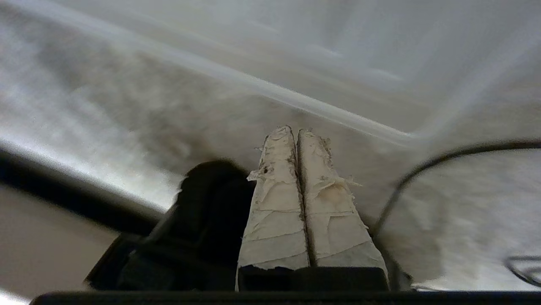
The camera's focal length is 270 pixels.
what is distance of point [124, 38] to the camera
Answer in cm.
29 centimeters

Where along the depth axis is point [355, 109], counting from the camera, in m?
0.27 meters

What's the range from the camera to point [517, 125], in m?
0.22 meters

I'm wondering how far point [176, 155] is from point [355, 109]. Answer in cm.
36 centimeters

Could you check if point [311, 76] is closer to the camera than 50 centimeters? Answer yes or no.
yes

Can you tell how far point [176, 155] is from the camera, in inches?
20 inches

